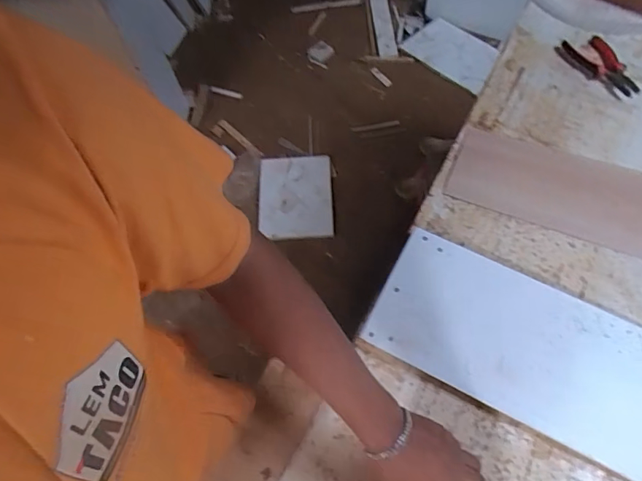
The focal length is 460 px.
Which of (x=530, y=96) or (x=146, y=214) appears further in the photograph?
(x=530, y=96)

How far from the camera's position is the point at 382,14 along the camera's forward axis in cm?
219.8

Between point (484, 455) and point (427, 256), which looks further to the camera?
point (427, 256)

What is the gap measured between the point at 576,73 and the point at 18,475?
986 millimetres

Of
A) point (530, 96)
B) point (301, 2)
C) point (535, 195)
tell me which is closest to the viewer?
point (535, 195)

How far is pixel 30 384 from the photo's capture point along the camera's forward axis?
210 millimetres

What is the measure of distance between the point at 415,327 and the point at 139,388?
1.369 ft

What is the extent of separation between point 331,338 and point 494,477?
0.968 feet

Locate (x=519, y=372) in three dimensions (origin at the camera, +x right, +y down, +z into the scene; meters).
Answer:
(0.259, 0.173, 0.601)

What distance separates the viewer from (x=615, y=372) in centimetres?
60.3

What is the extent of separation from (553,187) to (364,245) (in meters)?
0.888

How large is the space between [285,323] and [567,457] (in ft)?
1.328

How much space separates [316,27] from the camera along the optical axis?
2.052 m

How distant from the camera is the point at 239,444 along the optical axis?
1.934ft

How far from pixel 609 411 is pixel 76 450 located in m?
0.607

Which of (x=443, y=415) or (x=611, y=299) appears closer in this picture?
(x=443, y=415)

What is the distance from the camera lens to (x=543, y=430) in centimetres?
57.7

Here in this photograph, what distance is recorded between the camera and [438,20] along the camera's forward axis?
2.067 meters

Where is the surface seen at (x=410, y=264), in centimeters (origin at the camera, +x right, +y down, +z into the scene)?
(13.2, 3.5, 68.3)

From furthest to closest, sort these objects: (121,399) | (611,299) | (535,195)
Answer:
(535,195), (611,299), (121,399)

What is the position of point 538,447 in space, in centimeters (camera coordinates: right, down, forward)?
(27.1, 25.8, 57.4)

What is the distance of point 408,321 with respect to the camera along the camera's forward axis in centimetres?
64.3

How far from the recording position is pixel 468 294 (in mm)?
658
